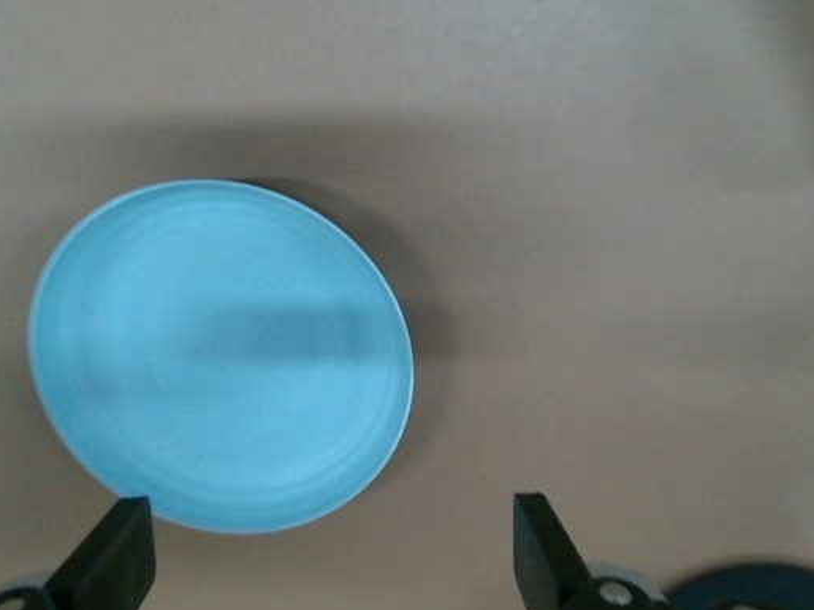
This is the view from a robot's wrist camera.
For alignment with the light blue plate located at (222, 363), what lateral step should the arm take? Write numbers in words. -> Three inches left
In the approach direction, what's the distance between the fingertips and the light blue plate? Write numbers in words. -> Seven inches
